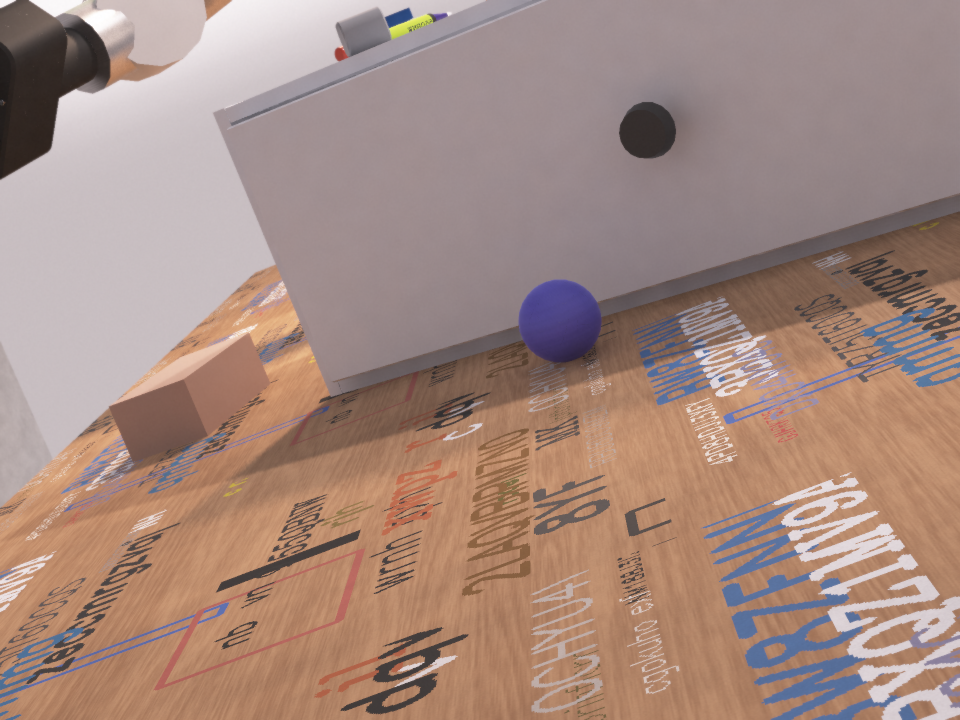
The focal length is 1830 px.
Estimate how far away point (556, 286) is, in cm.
86.7
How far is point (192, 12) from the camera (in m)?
1.372
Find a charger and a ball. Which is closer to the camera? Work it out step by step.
Charger: pixel (368, 29), depth ≈ 99.5 cm
Ball: pixel (559, 320), depth ≈ 85.9 cm
Comparison: 85.9 < 99.5
Closer: ball
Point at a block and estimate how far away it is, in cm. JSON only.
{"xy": [190, 397], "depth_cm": 109.4}
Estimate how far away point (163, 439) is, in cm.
110.5
